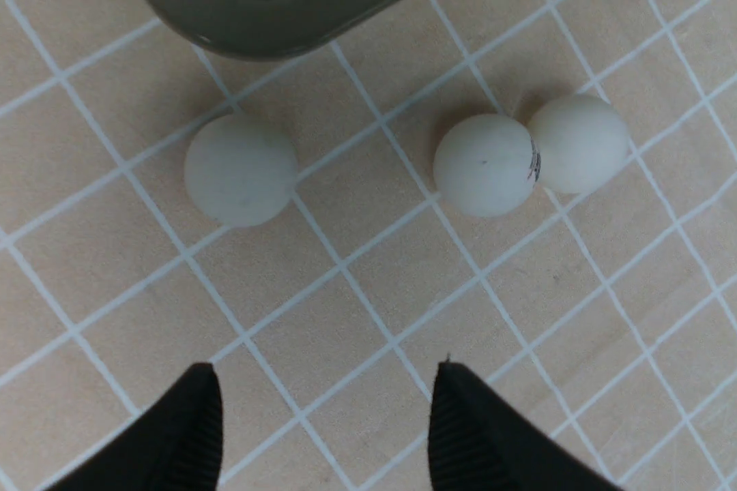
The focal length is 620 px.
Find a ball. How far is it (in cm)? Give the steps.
Position in the image: (241, 157)
Endpoints: (187, 153), (293, 188)
Size in pixels = sqrt((293 - 187)^2 + (188 - 153)^2) = 112 px
Real size ≈ 3.8 cm
Distance = focal length * real size / size in pixels = 620 * 3.8 / 112 = 21.0 cm
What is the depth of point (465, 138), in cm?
22.9
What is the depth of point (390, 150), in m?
0.26
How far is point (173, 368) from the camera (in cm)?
23.3
